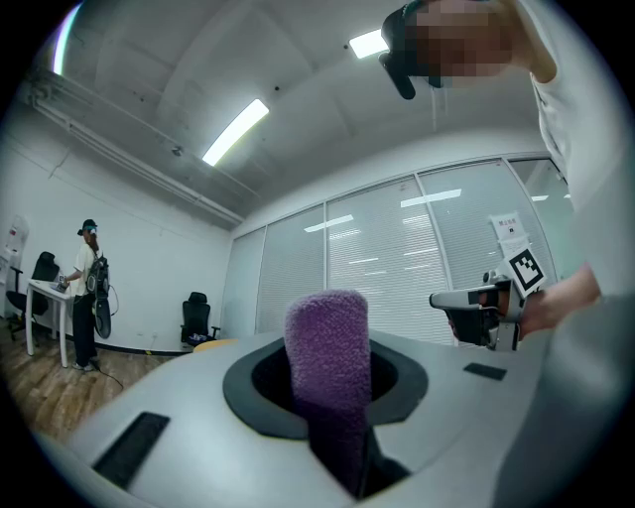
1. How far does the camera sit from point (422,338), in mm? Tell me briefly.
In this image, the depth of point (422,338) is roughly 986 mm.
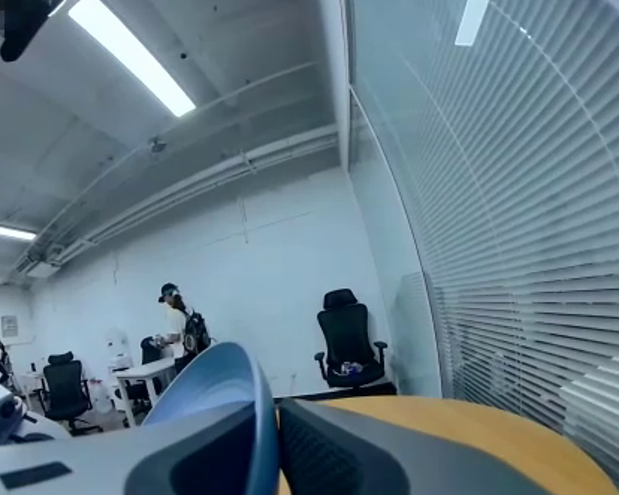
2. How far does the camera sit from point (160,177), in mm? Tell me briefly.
In this image, the depth of point (160,177) is roughly 3058 mm.
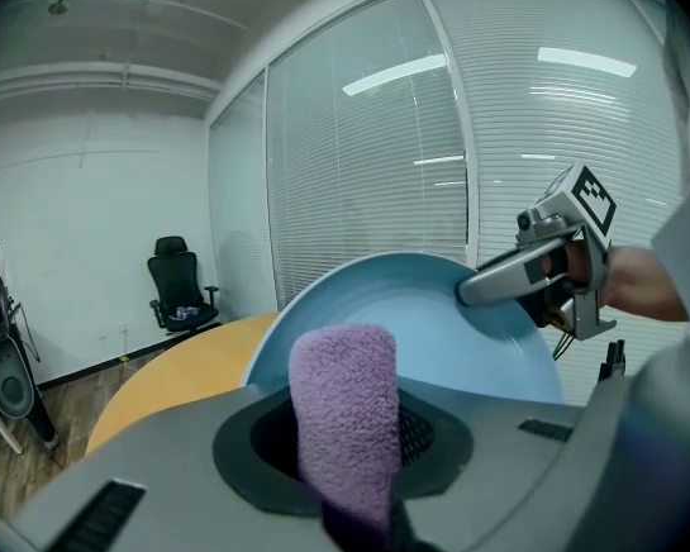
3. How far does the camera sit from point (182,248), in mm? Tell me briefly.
In this image, the depth of point (182,248) is roughly 1680 mm.
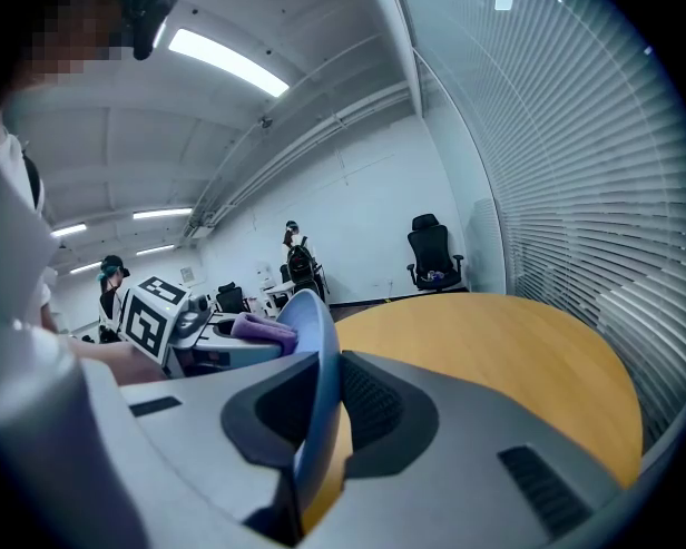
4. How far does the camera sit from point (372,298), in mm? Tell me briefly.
In this image, the depth of point (372,298) is roughly 2900 mm.
